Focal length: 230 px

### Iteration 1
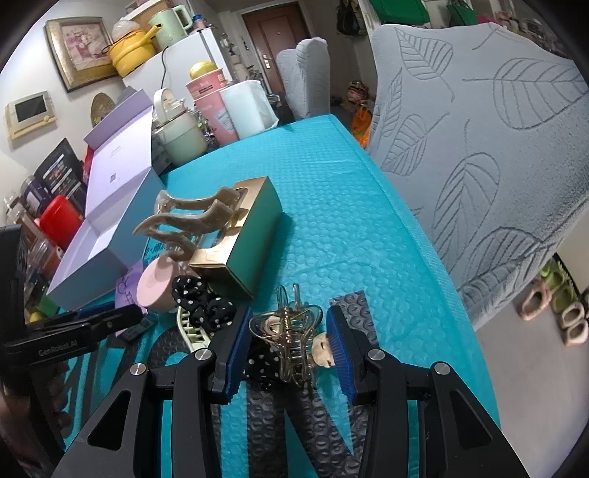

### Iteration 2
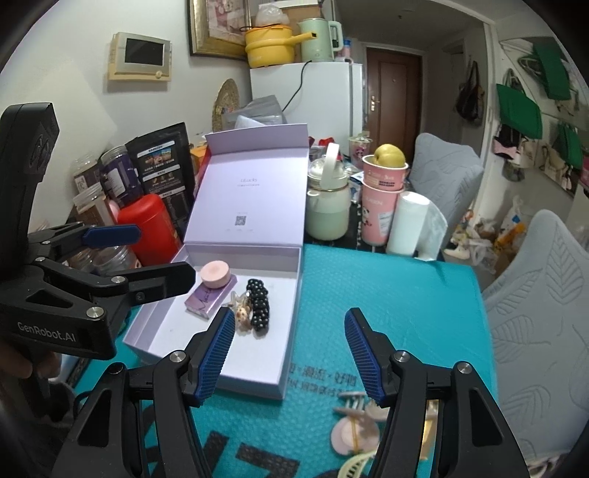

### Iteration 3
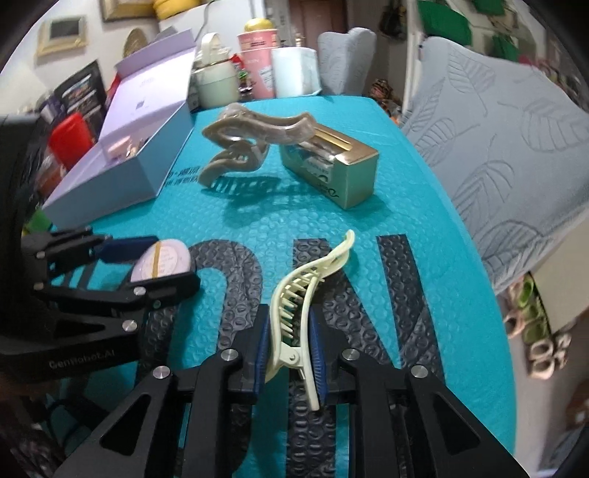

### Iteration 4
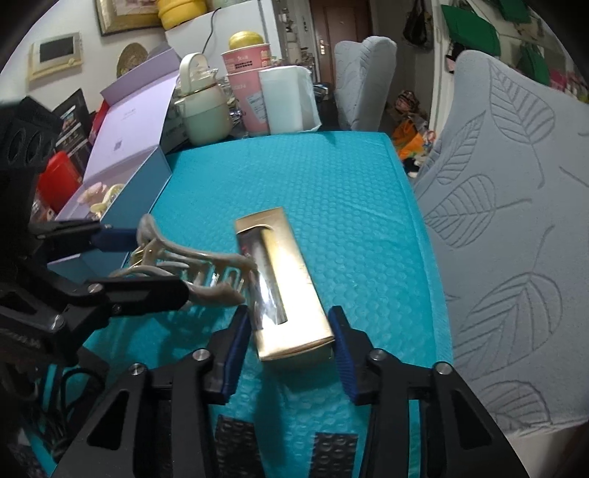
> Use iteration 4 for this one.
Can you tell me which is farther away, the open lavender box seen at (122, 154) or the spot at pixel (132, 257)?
The open lavender box seen at (122, 154).
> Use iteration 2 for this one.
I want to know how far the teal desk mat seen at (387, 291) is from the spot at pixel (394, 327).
69 mm.
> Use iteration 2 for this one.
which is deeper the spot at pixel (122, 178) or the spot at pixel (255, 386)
The spot at pixel (122, 178).
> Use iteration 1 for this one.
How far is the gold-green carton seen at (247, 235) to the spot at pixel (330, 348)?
96 mm.
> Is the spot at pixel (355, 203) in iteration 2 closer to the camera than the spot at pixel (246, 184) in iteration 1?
No.
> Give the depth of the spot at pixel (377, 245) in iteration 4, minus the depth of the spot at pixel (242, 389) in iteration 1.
49 mm.
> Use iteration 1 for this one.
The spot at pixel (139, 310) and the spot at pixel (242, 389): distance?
108 mm.
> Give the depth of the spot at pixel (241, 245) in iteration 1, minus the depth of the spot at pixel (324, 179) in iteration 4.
-84 mm.
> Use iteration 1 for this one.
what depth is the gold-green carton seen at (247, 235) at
161 mm.
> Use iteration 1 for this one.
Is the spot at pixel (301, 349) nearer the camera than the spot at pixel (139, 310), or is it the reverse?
The spot at pixel (301, 349).
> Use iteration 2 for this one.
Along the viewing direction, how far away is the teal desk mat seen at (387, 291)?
343 mm.
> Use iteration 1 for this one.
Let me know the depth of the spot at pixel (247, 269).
160 mm.
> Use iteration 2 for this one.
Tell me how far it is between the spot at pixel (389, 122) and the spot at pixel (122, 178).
3838 mm.
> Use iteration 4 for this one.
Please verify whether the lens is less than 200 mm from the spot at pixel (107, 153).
No.
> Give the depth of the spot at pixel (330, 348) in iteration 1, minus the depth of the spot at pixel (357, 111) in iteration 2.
-715 mm.
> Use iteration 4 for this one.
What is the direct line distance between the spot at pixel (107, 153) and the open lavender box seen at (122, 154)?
59 mm.
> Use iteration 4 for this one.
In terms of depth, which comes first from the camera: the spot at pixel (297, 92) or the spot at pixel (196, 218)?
The spot at pixel (196, 218).
